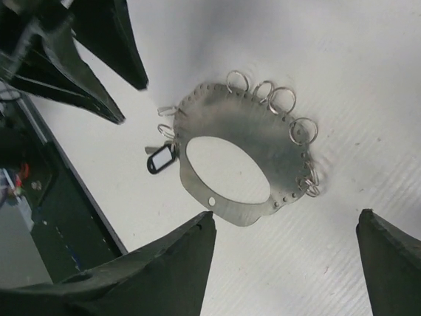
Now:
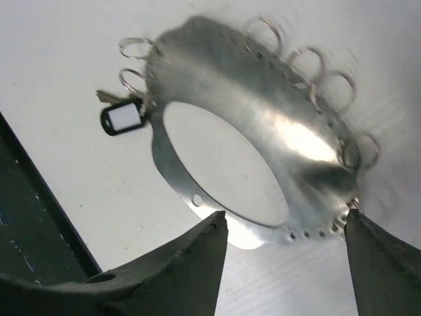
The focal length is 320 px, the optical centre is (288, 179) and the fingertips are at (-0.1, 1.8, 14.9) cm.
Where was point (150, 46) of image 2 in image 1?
[176, 109]
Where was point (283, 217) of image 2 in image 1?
[267, 194]
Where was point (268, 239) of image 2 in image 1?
[261, 213]
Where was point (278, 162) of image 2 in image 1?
[258, 156]
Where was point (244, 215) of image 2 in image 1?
[243, 201]
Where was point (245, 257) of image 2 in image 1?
[248, 233]
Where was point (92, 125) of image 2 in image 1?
[142, 172]
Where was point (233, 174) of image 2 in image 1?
[232, 174]
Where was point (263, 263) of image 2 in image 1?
[261, 234]
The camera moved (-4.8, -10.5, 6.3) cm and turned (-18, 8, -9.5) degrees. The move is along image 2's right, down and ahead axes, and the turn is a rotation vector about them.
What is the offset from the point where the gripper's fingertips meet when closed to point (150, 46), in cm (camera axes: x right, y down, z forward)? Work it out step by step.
Same point in image 1: (176, 109)
Lens distortion: small
Corrected for the turn = (176, 109) rotated by (18, -8, 9.5) degrees = (127, -44)
Parallax in y = -44 - 46 = -90 px
Pixels from centre = -44 - 179 = -223 px
Depth = (focal length * move down - pixels from centre * move ahead) / parallax = (320 * (-10.5) - (-223) * 6.3) / (-90) = (-3360 - (-1404.9)) / (-90) = -1955.1 / (-90) = 21.7 cm
Right of the camera: about -9.5 cm
Down from the camera: about -9.2 cm
From the fingertips = (right, down, depth) - fingertips = (-9.5, -9.2, 21.7) - (-0.1, 1.8, 14.9) = (-9.4, -11.0, 6.8) cm
Between the fingers? no
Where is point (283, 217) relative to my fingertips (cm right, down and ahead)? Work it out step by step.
Same point in image 1: (267, 194)
Lens distortion: small
Corrected for the turn = (267, 194) rotated by (18, -8, 9.5) degrees = (226, 83)
Parallax in y = 83 - 217 = -134 px
Pixels from centre = 83 - 179 = -96 px
Depth = (focal length * move down - pixels from centre * move ahead) / parallax = (320 * (-10.5) - (-96) * 6.3) / (-134) = (-3360 - (-604.8)) / (-134) = -2755.2 / (-134) = 20.6 cm
Right of the camera = (x - centre x) * depth / focal length = (283 - 288) * 20.6 / 320 = -0.3 cm
Down from the camera = (y - centre y) * depth / focal length = (217 - 179) * 20.6 / 320 = 2.4 cm
From the fingertips = (right, down, depth) - fingertips = (-0.3, 2.4, 20.6) - (-0.1, 1.8, 14.9) = (-0.2, 0.6, 5.7) cm
Between the fingers? no
